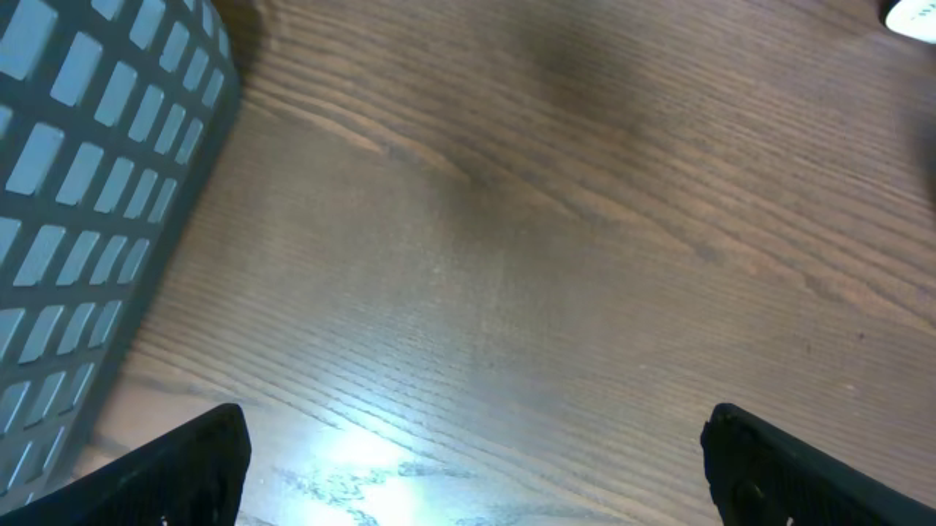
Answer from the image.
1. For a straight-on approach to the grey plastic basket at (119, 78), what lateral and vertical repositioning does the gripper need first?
For the TCP to aim directly at the grey plastic basket, the required in-plane correction is 14.5 cm to the left and 5.6 cm up.
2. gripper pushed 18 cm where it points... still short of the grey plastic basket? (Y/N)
N
